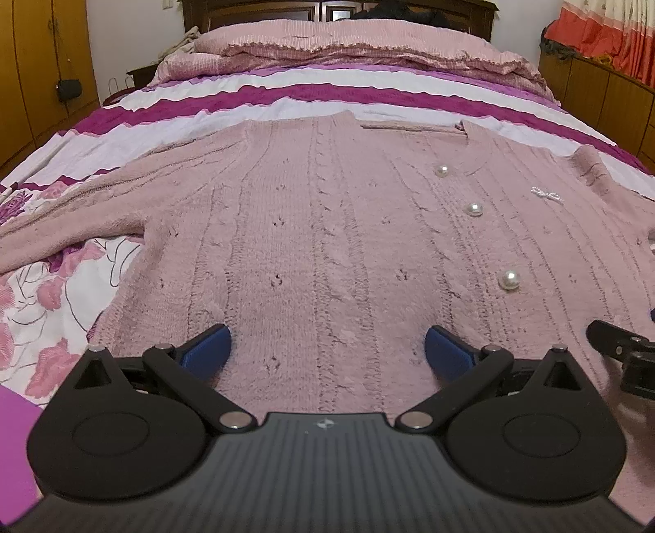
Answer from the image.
closer to viewer pixel (136, 370) vs the bed at pixel (286, 102) ... pixel (136, 370)
pixel (346, 206) depth estimate ... 21 cm
camera-to-pink knitted cardigan at pixel (327, 229) distance ... 19 cm
farther object (pixel (471, 165) | pixel (270, 297)) ... pixel (471, 165)
range to pixel (565, 329) ... 13 cm
depth reading for pixel (235, 336) ... 14 cm
viewer distance to pixel (531, 190) ... 25 cm
line length the pink knitted cardigan at pixel (327, 229) to pixel (346, 206) ... 3 cm
